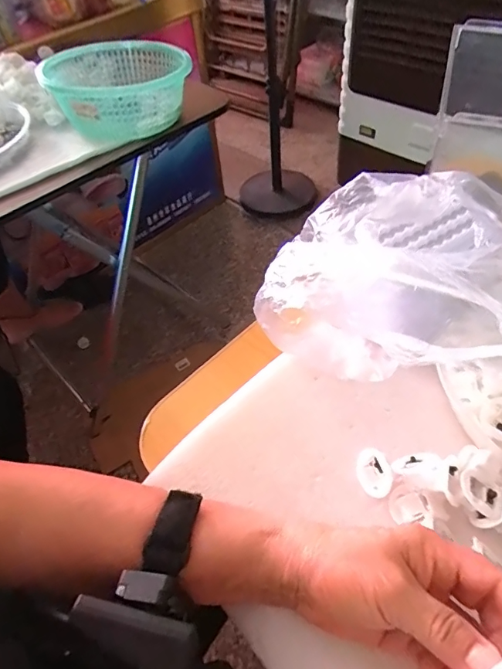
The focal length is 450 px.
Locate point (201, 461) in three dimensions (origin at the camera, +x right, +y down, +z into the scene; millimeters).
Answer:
(-38, 98, 345)

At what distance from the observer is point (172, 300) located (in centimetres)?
143.2

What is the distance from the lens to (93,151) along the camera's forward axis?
707mm

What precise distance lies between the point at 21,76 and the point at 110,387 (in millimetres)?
936

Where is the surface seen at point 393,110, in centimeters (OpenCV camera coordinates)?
(41.3, -64.7, 129.0)

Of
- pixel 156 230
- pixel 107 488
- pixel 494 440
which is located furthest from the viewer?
pixel 156 230

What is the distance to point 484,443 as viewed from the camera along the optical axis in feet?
1.055

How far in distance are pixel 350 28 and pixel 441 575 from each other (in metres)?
1.333

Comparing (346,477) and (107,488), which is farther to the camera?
(346,477)

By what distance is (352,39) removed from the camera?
117.7 cm

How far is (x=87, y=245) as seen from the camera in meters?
0.986

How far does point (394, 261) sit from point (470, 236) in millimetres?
56

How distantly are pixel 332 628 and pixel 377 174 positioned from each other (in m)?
0.350

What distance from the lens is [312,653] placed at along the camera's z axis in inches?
10.67

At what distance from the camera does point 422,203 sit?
0.349m

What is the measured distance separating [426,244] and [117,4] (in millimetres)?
1311

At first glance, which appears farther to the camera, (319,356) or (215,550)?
(319,356)

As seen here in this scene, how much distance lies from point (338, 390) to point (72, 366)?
4.156ft

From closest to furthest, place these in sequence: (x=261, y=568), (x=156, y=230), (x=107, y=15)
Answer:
(x=261, y=568)
(x=107, y=15)
(x=156, y=230)

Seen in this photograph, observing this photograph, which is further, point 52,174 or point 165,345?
point 165,345

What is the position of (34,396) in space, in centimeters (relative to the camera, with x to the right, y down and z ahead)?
(-59.6, 17.1, 122.6)

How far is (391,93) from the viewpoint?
49.90 inches

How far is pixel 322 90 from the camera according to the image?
2318 millimetres
